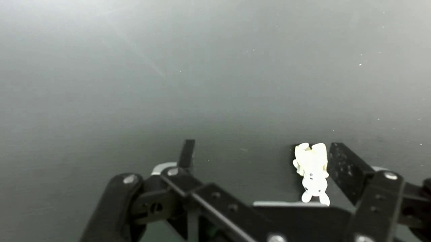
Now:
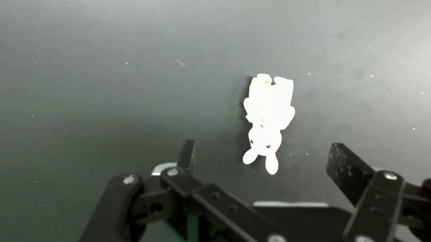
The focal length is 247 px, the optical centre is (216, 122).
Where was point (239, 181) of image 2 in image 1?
hidden
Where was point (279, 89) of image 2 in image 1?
[317, 151]
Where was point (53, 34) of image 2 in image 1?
[160, 157]
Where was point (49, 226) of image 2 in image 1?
out of view
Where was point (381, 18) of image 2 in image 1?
[374, 81]
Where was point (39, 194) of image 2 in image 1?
out of view
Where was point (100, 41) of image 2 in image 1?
hidden
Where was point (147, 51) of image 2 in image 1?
[221, 149]
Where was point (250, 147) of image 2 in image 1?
[304, 189]
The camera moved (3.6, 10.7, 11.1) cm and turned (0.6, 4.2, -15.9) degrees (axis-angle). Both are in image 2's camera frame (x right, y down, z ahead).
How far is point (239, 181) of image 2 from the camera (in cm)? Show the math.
Same point in image 1: hidden, so can't triangulate
Depth by eye ~ 27.9 cm
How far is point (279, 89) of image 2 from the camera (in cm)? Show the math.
Same point in image 1: (317, 151)
Lens distortion: small
Without the rotation = (317, 151) rotated by (-0.6, -4.2, 15.9) degrees = (285, 176)
Shift in y = 176 - 89 = 87 px
Pixels from centre = 176 - 122 = 54 px
Depth = (focal length * move down - pixels from centre * move ahead) / shift = (247 * 10.7 - 54 * 11.1) / 87 = (2642.9 - 599.4) / 87 = 2043.5 / 87 = 23.5 cm
